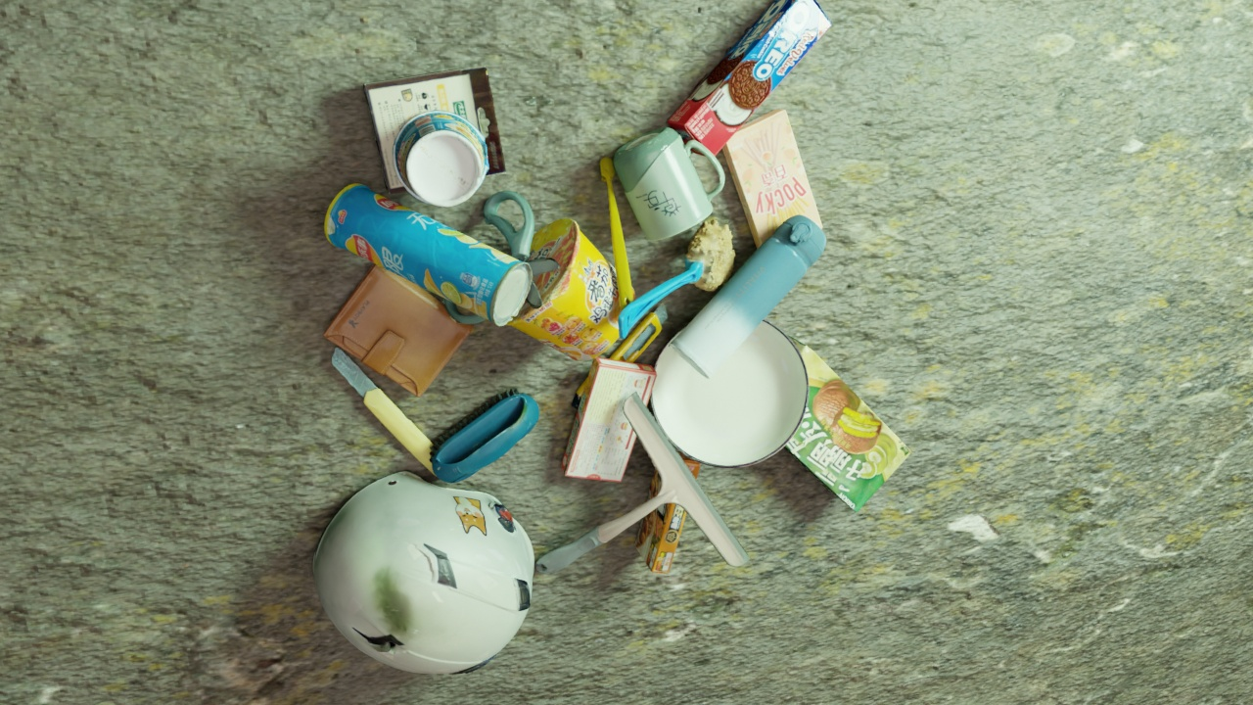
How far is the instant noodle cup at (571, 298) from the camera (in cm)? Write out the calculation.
Opposite edges: (569, 219), (570, 357)
Physical span across the line of sight: about 15.5 cm
Apparent span = sqrt((570 - 569)^2 + (357 - 219)^2) = 138 px
Focal length: about 900 px
Depth = focal length * physical span / apparent span = 900 * 15.5 / 138 = 101.1 cm
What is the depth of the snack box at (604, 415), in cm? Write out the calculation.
Opposite edges: (625, 362), (590, 479)
Physical span across the line of sight: about 15.0 cm
Apparent span = sqrt((625 - 590)^2 + (479 - 362)^2) = 122 px
Depth = focal length * physical span / apparent span = 900 * 15.0 / 122 = 110.7 cm
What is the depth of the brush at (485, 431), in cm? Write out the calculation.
Opposite edges: (436, 477), (535, 400)
Physical span across the line of sight: about 14.6 cm
Apparent span = sqrt((535 - 436)^2 + (477 - 400)^2) = 125 px
Depth = focal length * physical span / apparent span = 900 * 14.6 / 125 = 105.1 cm
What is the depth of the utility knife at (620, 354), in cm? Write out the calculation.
Opposite edges: (571, 404), (668, 312)
Physical span across the line of sight: about 16.4 cm
Apparent span = sqrt((668 - 571)^2 + (404 - 312)^2) = 134 px
Depth = focal length * physical span / apparent span = 900 * 16.4 / 134 = 110.1 cm
